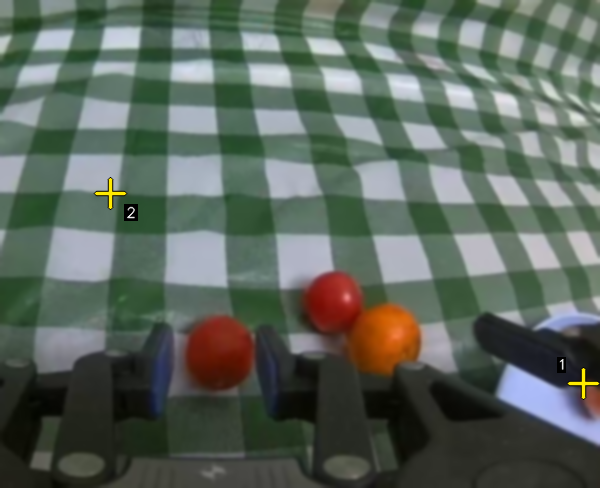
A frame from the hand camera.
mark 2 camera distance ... 23.8 cm
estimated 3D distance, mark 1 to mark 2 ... 24.9 cm
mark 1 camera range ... 13.4 cm
